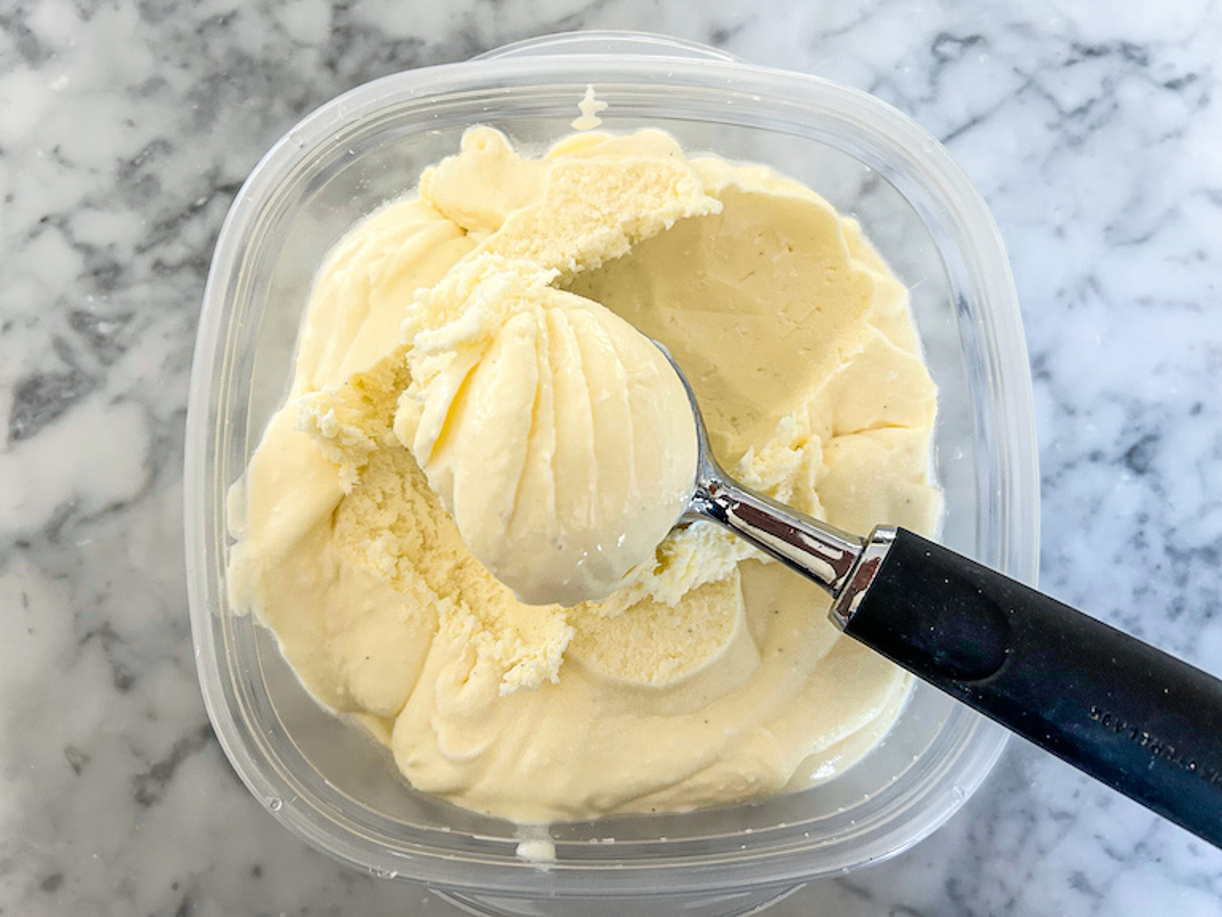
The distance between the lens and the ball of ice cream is 19.5 centimeters.
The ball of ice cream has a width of 5.3 centimeters.
